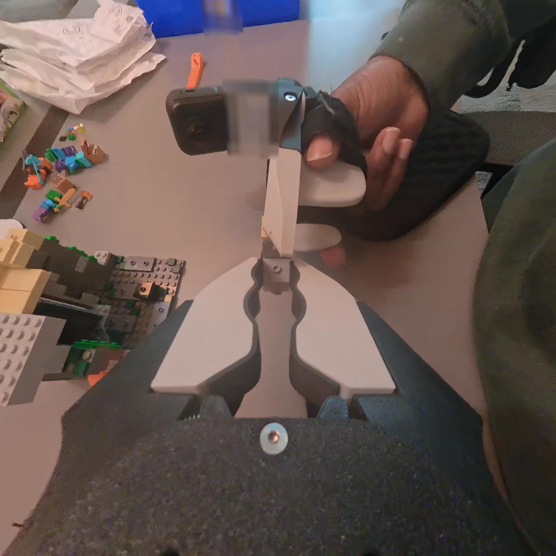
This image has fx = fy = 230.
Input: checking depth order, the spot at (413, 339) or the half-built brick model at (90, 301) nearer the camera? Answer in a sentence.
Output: Comparing how far the spot at (413, 339) and the half-built brick model at (90, 301) are from the camera, the nearer is the spot at (413, 339).
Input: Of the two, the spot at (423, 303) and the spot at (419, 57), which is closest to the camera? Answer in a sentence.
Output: In the depth comparison of the spot at (423, 303) and the spot at (419, 57), the closer one is the spot at (419, 57).
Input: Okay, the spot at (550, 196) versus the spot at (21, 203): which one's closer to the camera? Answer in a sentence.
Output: Comparing how far the spot at (550, 196) and the spot at (21, 203) are from the camera, the nearer is the spot at (550, 196).
